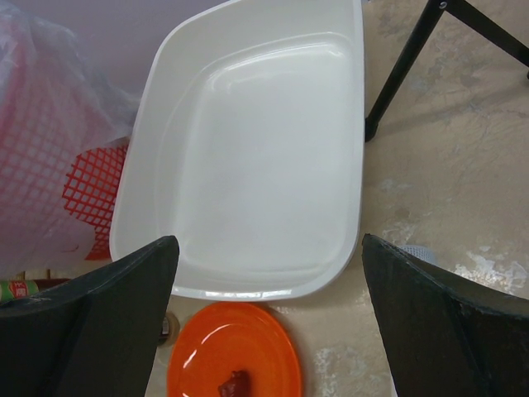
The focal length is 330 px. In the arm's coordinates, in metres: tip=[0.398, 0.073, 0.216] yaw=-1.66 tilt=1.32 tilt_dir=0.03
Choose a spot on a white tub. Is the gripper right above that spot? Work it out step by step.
White tub: at (256, 157)
Where the gripper would land: (355, 297)
Error right in the image ≈ -0.103 m
Error up in the image ≈ 0.176 m
Image right, in the arm's axes = (cos(yaw), sin(yaw)) = (cos(-1.66), sin(-1.66)) = (-0.089, -0.996)
Image up, in the arm's axes = (-sin(yaw), cos(yaw)) = (0.996, -0.089)
Move = error right · image right + error up · image up = -0.103 · (-0.089, -0.996) + 0.176 · (0.996, -0.089) = (0.184, 0.087) m
Target = tip + move = (0.398, 0.073) + (0.184, 0.087) = (0.582, 0.160) m
Distance to move = √(0.184² + 0.087²) = 0.204 m
Lined up (within 0.02 m)? 0.204 ≥ 0.02, so no
